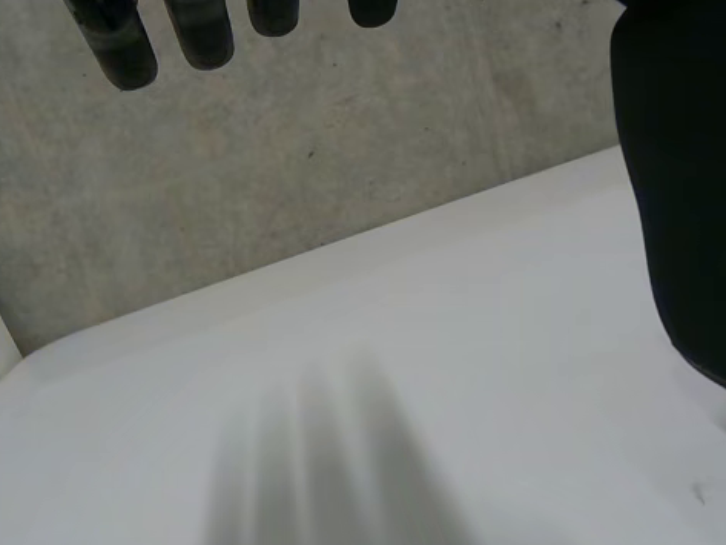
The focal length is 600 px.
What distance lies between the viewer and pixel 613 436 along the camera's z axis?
23.2 cm

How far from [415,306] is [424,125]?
0.990 ft

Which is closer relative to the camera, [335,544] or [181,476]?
[335,544]

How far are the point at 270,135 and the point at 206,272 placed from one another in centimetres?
16.5

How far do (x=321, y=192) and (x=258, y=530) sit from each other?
18.02 inches

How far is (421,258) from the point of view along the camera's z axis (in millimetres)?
525

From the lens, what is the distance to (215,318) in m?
0.550

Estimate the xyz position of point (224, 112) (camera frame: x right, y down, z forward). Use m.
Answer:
(-0.143, -0.166, 0.629)

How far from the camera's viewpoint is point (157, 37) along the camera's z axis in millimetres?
600

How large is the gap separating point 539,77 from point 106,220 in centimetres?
49.6

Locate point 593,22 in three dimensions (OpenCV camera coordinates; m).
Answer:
(0.261, -0.284, 0.659)

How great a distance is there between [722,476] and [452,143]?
523 millimetres

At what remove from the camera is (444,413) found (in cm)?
28.7

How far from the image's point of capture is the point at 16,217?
62.7 centimetres

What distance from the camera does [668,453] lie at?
0.213 m

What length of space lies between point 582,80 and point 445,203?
0.697ft

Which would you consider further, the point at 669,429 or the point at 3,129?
the point at 3,129

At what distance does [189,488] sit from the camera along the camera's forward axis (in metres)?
0.296

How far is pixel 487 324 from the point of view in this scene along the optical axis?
36.1cm

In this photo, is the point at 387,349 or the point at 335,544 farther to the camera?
the point at 387,349

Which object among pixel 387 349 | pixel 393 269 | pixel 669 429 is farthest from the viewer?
pixel 393 269

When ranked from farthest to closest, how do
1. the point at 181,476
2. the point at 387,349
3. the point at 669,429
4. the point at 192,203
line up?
the point at 192,203
the point at 387,349
the point at 181,476
the point at 669,429

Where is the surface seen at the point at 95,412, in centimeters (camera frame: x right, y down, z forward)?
(-18.4, 9.7, 42.8)
